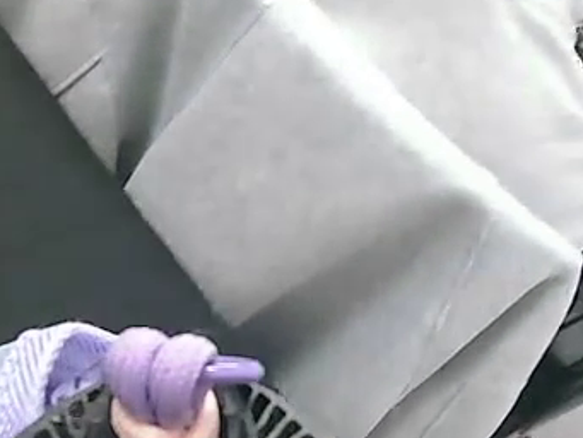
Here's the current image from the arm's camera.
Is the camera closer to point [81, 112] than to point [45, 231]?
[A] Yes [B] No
B
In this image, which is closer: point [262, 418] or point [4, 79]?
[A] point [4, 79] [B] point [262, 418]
B
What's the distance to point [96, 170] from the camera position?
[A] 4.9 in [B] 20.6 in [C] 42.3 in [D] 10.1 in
B
